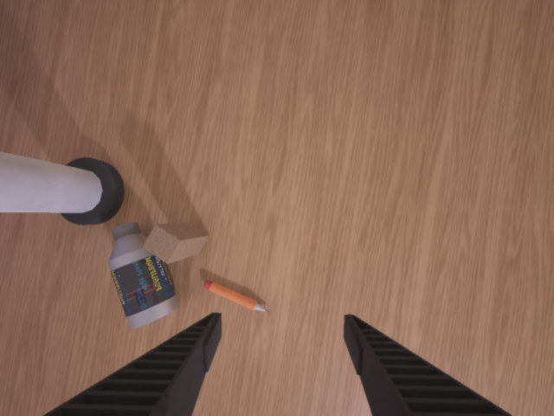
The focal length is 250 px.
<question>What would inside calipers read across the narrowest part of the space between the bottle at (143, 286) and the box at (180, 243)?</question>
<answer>Around 17 mm.</answer>
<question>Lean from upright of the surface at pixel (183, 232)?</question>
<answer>Around 0 deg.</answer>
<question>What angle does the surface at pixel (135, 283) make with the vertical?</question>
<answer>Around 72 deg.</answer>
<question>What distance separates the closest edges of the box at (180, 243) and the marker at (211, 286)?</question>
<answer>Around 35 mm.</answer>
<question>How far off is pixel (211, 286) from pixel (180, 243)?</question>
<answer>Around 88 mm.</answer>
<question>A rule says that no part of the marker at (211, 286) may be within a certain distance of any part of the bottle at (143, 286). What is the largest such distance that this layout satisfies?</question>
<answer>Around 34 mm.</answer>
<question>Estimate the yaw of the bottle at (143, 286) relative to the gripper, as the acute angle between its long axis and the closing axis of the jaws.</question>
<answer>Around 68 deg.</answer>
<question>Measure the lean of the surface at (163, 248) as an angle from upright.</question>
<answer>Around 90 deg.</answer>
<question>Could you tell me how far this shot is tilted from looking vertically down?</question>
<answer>Around 6 deg.</answer>
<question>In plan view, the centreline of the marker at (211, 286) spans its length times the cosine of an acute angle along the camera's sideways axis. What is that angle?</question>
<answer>Around 22 deg.</answer>
